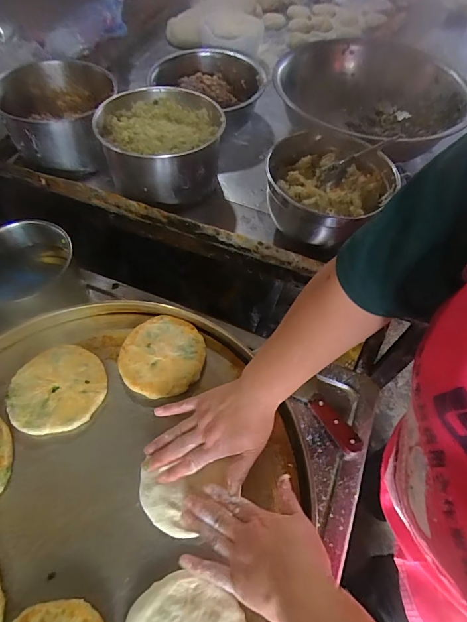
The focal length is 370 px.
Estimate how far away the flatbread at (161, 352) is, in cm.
55.0
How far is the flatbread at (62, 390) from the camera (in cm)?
51.6
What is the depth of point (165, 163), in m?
0.611
